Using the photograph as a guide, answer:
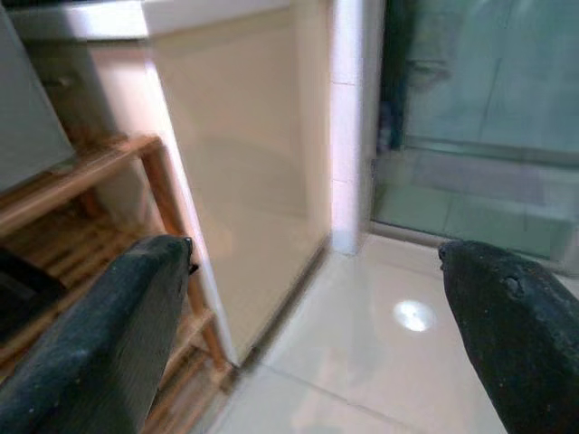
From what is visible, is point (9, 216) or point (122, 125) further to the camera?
point (122, 125)

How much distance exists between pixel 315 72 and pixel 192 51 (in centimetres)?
39.5

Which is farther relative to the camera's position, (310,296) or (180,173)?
(310,296)

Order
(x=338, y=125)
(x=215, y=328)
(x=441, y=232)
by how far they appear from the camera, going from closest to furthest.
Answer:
1. (x=215, y=328)
2. (x=338, y=125)
3. (x=441, y=232)

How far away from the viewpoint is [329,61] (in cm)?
85.3

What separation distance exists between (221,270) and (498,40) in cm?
85.7

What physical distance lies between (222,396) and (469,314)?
0.870m

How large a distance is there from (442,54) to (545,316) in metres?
1.050

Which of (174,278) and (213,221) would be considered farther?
(213,221)

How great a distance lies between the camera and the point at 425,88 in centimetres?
101.0

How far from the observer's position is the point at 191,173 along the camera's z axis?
54.0cm

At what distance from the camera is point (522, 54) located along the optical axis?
88.5cm

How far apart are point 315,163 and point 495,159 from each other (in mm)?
521

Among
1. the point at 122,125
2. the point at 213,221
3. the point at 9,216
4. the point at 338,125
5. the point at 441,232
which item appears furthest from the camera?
the point at 441,232

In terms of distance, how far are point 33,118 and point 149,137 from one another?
0.429 ft

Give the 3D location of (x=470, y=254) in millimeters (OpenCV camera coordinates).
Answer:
(42, 10, 85)

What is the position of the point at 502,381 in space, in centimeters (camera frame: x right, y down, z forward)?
(4.3, 3.4, 7.3)

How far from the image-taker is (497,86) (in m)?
0.935

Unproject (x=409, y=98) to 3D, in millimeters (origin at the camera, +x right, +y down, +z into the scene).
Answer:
(344, -326, 1042)

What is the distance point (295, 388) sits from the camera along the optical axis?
839mm

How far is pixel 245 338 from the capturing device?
2.770ft

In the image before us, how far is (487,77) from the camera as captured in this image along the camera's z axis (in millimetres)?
935

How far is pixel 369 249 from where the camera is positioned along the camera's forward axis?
1178mm
